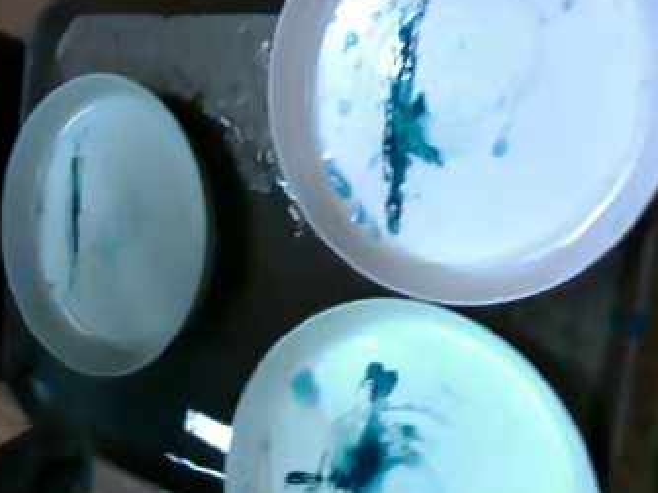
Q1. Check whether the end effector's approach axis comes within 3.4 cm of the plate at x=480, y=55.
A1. No.

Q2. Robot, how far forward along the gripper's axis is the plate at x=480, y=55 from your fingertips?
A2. 21.6 cm.

